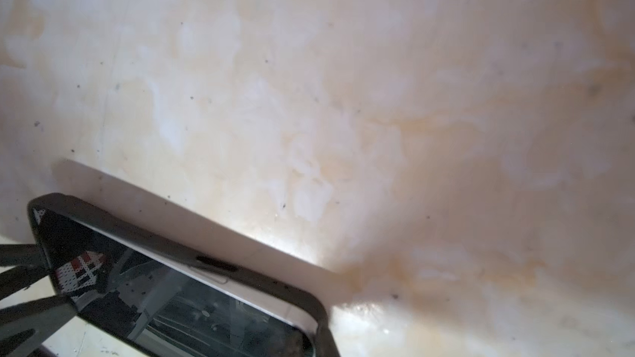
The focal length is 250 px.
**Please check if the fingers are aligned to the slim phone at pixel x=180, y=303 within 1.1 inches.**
nope

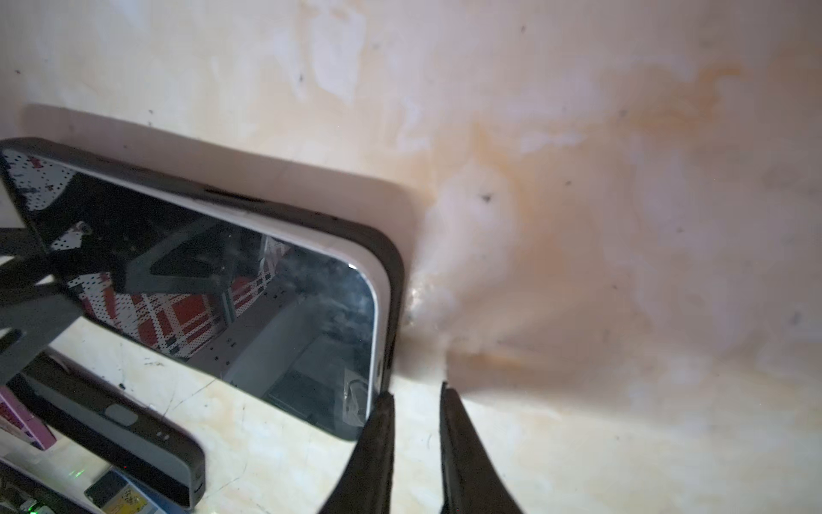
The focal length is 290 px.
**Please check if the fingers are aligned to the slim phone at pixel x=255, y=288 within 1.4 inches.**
nope

